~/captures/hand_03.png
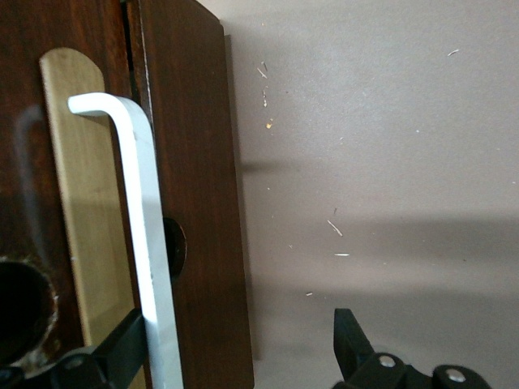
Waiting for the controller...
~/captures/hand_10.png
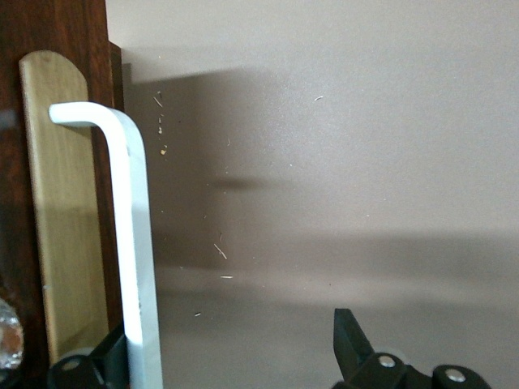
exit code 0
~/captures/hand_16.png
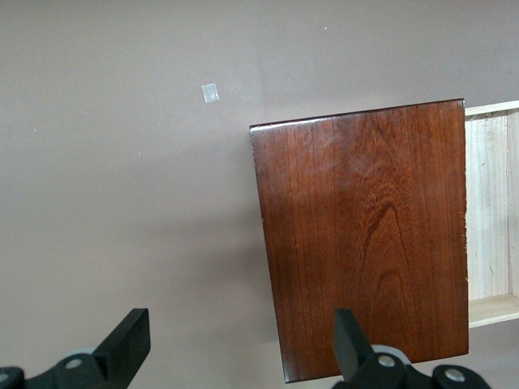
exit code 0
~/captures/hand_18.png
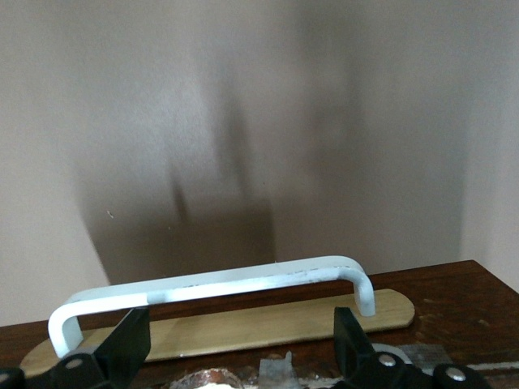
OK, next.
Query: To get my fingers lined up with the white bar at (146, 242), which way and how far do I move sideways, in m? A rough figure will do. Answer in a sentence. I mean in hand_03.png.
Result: Compared with the fingertips, the white bar at (146, 242) sits off to the side by 0.04 meters to the left.
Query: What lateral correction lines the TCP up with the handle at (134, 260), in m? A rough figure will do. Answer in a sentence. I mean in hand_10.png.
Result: The horizontal offset in the image from the tool tip to the handle at (134, 260) is 0.04 meters to the left.
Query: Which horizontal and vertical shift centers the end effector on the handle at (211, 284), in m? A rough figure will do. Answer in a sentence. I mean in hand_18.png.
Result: To line the gripper up with the handle at (211, 284), it should move 0.02 meters to the left and 0.02 meters up.
